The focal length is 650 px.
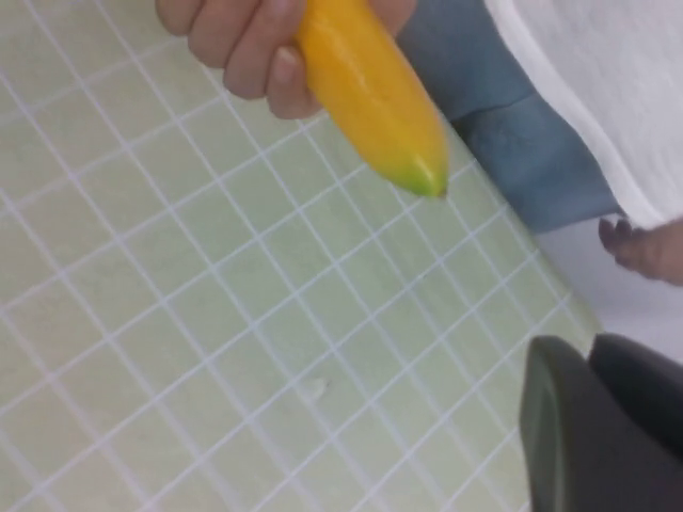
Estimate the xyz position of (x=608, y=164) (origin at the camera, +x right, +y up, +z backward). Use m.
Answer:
(0.199, 0.078, -0.483)

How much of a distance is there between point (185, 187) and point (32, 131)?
9.7 centimetres

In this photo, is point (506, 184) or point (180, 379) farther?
point (506, 184)

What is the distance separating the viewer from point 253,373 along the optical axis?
43.6 cm

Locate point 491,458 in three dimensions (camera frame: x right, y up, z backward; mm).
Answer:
(117, -146, -504)

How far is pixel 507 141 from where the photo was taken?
0.56m

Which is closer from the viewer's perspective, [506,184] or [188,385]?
[188,385]

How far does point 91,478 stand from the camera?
0.39 metres

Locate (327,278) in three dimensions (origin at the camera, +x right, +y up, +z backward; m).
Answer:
(-0.009, -0.007, -0.471)

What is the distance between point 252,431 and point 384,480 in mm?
105

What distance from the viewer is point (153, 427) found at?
0.41 metres

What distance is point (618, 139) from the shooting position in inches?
18.37

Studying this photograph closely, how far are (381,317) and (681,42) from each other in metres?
0.26

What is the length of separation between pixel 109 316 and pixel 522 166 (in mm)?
361

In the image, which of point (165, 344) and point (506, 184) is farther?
point (506, 184)

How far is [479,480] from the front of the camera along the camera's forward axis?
49.6 cm

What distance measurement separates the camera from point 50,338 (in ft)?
1.27

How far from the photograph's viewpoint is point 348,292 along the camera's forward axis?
1.565 feet

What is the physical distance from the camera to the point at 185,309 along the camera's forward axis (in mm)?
424

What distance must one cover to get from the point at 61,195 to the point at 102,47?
0.11 metres

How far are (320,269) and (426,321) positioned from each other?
0.10 meters
